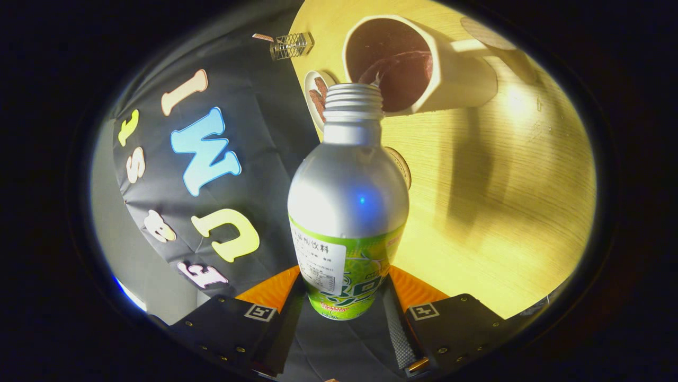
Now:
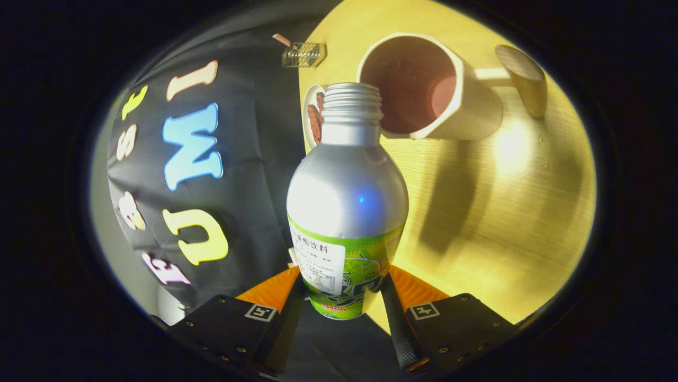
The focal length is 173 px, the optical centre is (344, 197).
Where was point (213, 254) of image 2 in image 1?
[246, 248]
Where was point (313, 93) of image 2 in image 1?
[311, 79]
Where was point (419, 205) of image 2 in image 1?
[439, 174]
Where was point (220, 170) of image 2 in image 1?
[238, 167]
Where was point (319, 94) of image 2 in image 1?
[317, 79]
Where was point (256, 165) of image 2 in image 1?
[272, 155]
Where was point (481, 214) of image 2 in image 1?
[500, 180]
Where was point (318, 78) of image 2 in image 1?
[312, 65]
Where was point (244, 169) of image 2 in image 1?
[261, 162]
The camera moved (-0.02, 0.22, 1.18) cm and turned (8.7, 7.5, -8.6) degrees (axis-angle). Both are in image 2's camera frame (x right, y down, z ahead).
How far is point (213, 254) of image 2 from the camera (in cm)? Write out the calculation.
Same point in image 1: (246, 248)
Lens distortion: too large to triangulate
Estimated depth: about 59.5 cm
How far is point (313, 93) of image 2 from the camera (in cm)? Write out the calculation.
Same point in image 1: (311, 79)
Lens distortion: too large to triangulate
Estimated depth: about 40.3 cm
